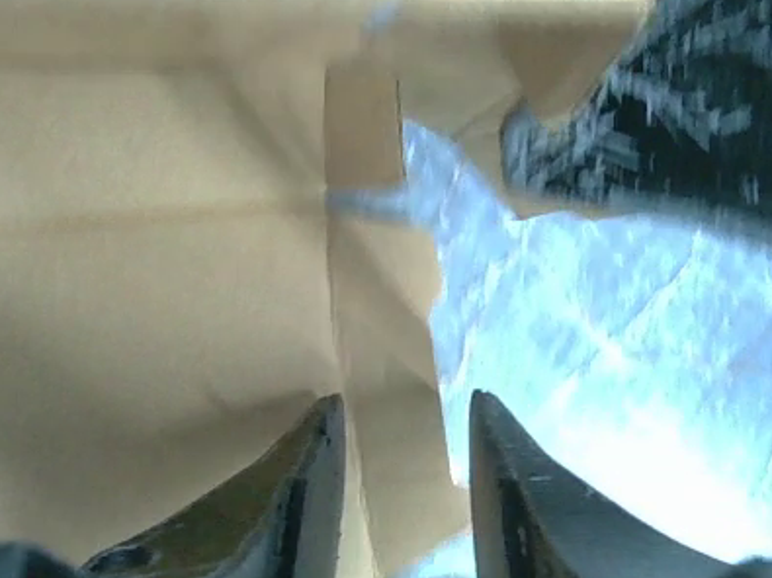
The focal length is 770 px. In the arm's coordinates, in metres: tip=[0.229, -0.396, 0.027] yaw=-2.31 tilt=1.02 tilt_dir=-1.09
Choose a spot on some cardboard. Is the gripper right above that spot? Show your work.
Cardboard: pixel (83, 75)
Where the gripper would land: (368, 411)
Gap right in the picture ≈ -0.057 m
Gap up in the picture ≈ 0.061 m
Picture right, in the arm's axes = (cos(yaw), sin(yaw)) = (cos(-2.31), sin(-2.31)) = (-0.674, -0.739)
Picture up, in the arm's axes = (-sin(yaw), cos(yaw)) = (0.739, -0.674)
Move = gap right · picture right + gap up · picture up = -0.057 · (-0.674, -0.739) + 0.061 · (0.739, -0.674) = (0.083, 0.001) m
New position = tip + move = (0.229, -0.396) + (0.083, 0.001) = (0.312, -0.395) m
Length of the move = √(0.083² + 0.001²) = 0.083 m
Lined up (within 0.02 m)? 0.083 ≥ 0.02, so no
